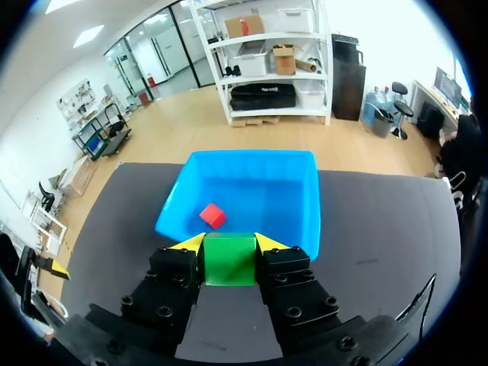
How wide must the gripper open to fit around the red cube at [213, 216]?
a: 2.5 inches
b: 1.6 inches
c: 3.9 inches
b
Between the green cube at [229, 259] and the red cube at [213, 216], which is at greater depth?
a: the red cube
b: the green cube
a
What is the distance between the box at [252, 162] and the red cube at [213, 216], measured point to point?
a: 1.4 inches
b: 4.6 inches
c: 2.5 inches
b
